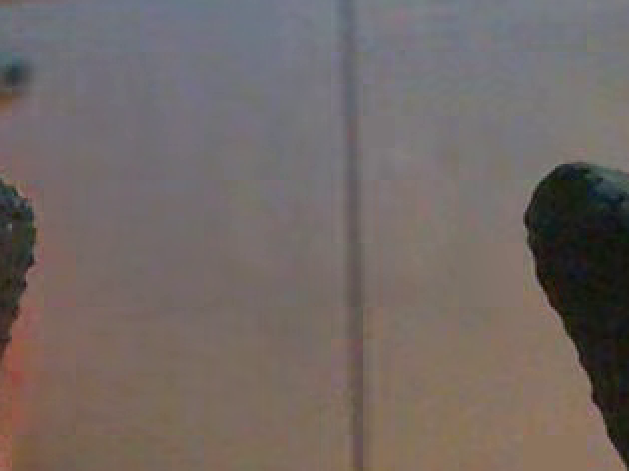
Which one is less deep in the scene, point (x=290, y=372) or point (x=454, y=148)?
point (x=454, y=148)
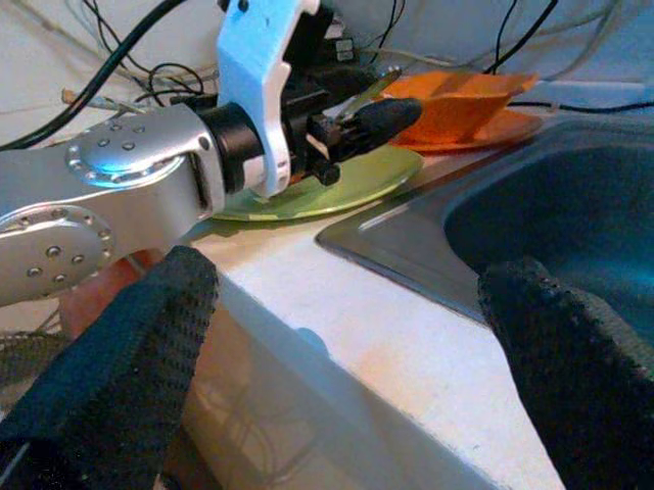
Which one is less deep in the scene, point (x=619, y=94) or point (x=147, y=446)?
point (x=147, y=446)
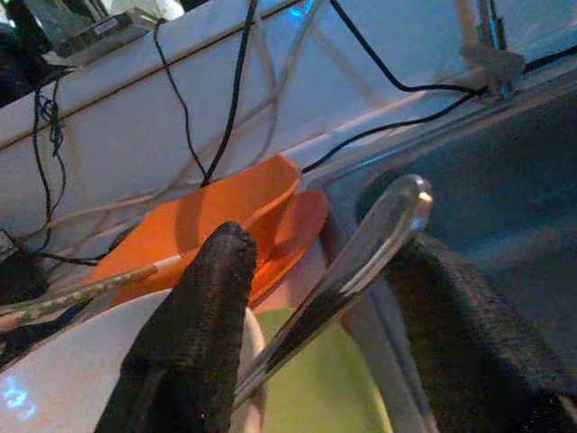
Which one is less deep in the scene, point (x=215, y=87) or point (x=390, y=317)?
point (x=390, y=317)
